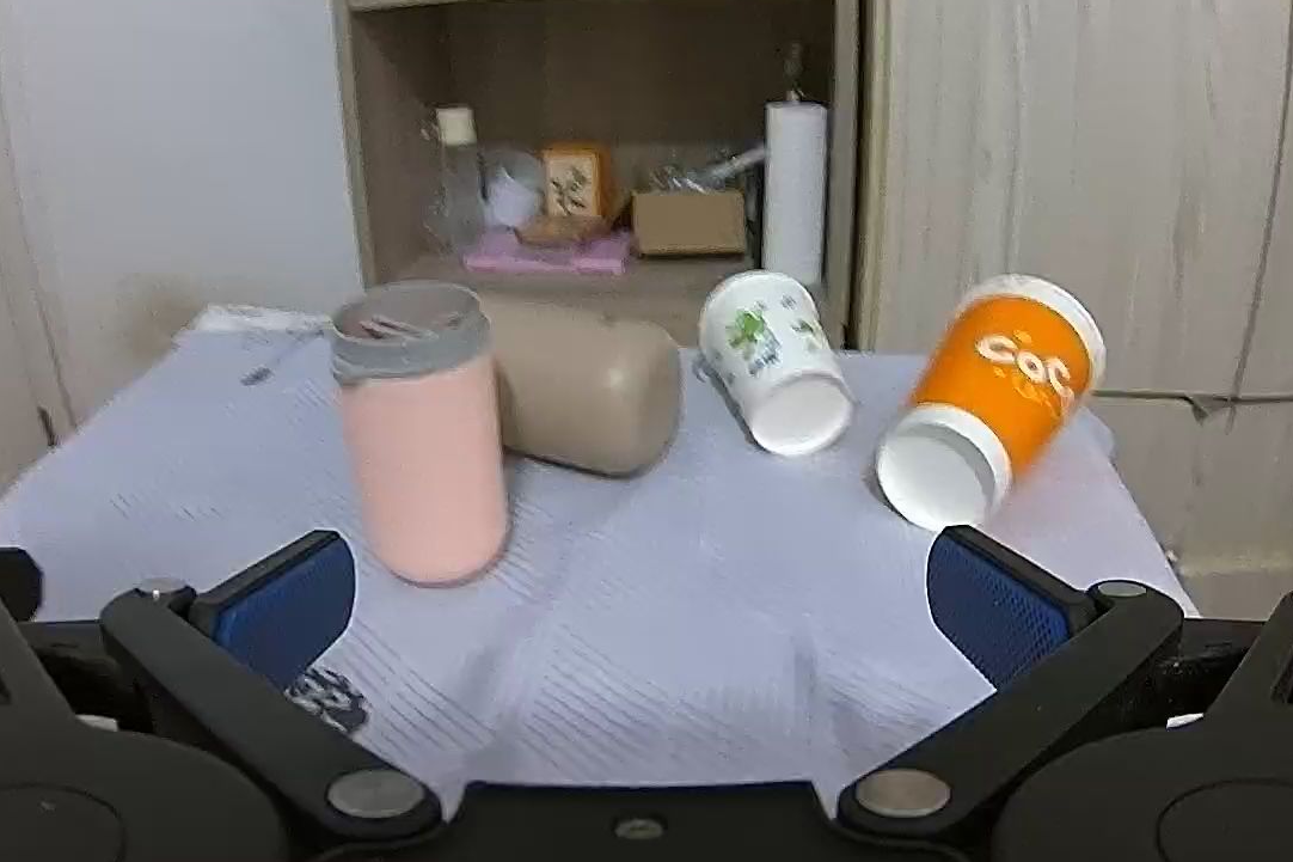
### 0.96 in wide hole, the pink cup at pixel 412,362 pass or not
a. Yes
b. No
b

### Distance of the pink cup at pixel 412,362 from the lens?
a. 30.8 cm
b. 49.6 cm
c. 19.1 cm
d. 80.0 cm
a

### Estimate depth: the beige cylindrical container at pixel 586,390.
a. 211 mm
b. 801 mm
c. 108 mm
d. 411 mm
d

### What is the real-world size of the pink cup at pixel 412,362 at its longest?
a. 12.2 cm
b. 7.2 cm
a

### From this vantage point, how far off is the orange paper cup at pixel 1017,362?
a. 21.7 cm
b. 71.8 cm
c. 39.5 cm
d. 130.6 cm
c

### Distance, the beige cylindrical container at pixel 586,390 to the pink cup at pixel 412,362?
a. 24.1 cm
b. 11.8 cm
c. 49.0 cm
b

